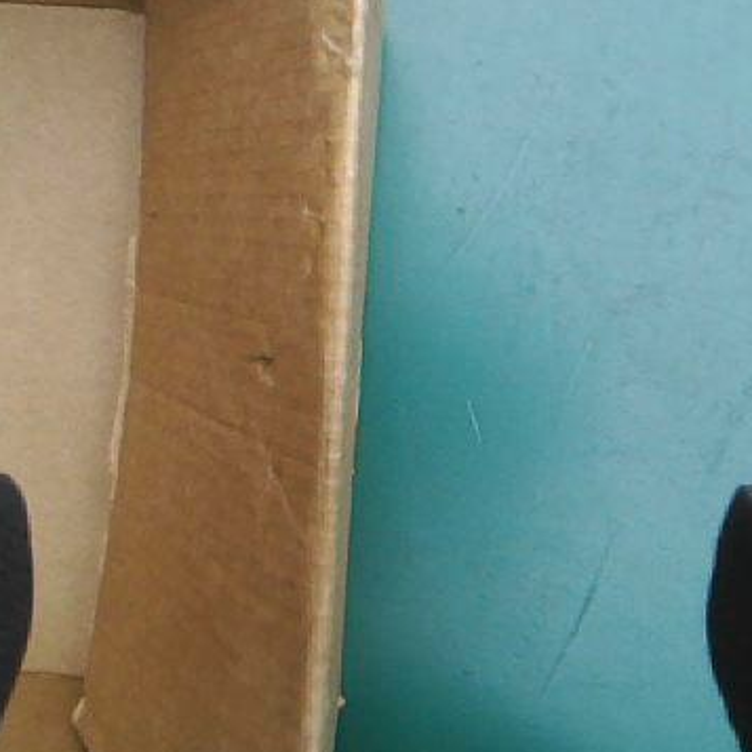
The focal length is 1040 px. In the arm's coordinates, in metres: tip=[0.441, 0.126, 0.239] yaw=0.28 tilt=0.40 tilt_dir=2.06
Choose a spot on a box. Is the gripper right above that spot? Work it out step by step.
Box: at (34, 81)
Where the gripper would land: (414, 421)
Error right in the picture ~ -0.103 m
Error up in the picture ~ 0.089 m
Picture right, in the arm's axes = (cos(yaw), sin(yaw)) = (cos(0.28), sin(0.28)) = (0.961, 0.276)
Picture up, in the arm's axes = (-sin(yaw), cos(yaw)) = (-0.276, 0.961)
Move = error right * picture right + error up * picture up = -0.103 * (0.961, 0.276) + 0.089 * (-0.276, 0.961) = (-0.124, 0.057) m
Target = tip + move = (0.441, 0.126) + (-0.124, 0.057) = (0.317, 0.183) m
Length of the move = sqrt((-0.124)**2 + 0.057**2) = 0.136 m
Lined up (within 0.02 m)? 0.136 >= 0.02, so no
